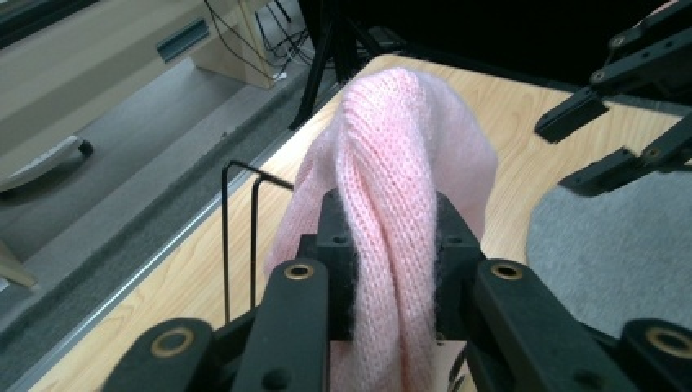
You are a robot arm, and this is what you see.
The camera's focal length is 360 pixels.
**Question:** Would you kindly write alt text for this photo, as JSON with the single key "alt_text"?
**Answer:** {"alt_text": "A black robotic gripper holding a pink knitted item above a light wooden table"}

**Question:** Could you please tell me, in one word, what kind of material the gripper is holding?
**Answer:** Knit

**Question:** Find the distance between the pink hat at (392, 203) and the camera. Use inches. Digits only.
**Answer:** 3.3

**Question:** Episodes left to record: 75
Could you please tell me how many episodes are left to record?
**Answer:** There are 75 episodes left to record.

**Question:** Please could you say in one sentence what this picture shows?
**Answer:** A black gripper is holding a soft pink knitted item over a light wood table, with a black wire frame to the left, a grey mat to the right and part of another black robotic gripper at the upper right.

